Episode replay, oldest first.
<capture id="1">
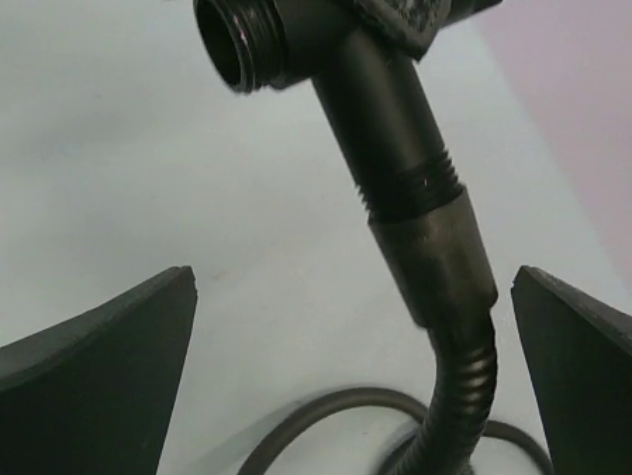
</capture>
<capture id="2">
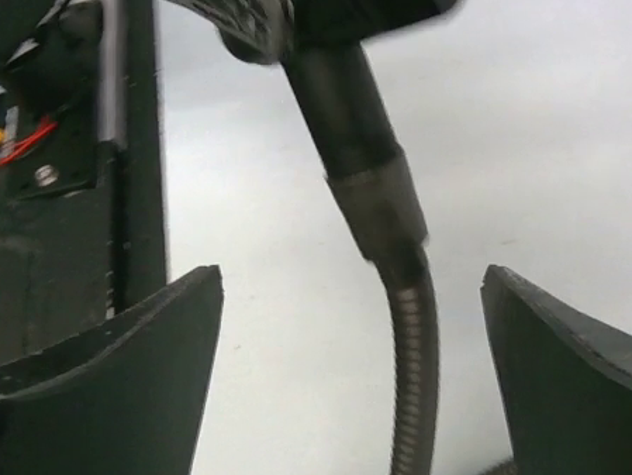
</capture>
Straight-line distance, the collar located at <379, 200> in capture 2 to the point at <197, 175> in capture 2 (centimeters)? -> 31.2 cm
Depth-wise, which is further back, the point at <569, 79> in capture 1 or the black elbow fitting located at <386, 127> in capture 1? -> the point at <569, 79> in capture 1
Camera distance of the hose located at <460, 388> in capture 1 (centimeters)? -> 11.2 cm
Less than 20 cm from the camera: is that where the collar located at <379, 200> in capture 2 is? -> yep
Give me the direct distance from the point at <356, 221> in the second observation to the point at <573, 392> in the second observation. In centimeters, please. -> 7.5 cm
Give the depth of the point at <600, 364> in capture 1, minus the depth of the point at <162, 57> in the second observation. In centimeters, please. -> -40.0 cm
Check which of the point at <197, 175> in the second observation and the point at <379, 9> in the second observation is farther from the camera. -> the point at <197, 175> in the second observation
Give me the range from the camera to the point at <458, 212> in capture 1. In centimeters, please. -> 10.4 cm
